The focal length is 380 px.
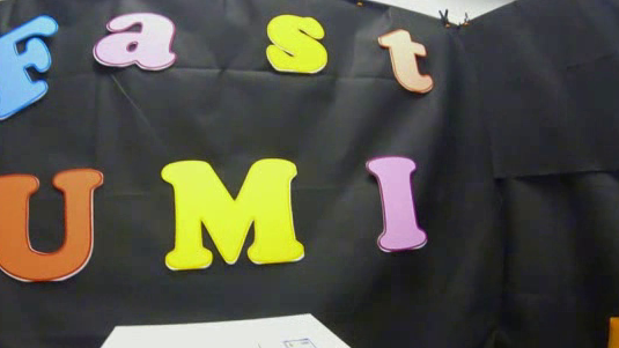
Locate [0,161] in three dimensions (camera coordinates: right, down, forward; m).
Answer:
(-0.727, -0.084, 0.668)

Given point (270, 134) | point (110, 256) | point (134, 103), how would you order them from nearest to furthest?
point (110, 256) → point (134, 103) → point (270, 134)

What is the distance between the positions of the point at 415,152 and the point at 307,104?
34.7 cm

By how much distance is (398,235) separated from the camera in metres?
1.01

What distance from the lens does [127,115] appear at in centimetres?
82.1

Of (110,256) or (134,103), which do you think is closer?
(110,256)

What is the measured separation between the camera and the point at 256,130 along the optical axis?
3.079ft

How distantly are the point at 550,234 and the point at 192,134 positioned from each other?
1.07m

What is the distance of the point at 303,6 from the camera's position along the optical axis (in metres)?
1.10

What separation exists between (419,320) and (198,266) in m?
0.66

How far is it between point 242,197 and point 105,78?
1.642 ft

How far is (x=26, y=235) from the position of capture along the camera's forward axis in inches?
25.68

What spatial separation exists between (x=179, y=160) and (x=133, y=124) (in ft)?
0.51

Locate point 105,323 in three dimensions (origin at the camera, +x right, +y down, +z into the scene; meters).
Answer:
(-0.458, 0.372, 0.678)

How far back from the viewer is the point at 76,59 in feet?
2.62

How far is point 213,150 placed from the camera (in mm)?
883

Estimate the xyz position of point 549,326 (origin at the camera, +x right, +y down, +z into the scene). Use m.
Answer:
(0.772, 0.457, 0.879)

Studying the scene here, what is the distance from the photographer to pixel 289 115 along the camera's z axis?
3.225ft

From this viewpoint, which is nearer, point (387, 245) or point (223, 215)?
point (223, 215)

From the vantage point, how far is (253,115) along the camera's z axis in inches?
37.18

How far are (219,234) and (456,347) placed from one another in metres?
0.83

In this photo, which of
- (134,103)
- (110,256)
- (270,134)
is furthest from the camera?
(270,134)

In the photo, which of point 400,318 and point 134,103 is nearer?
point 134,103
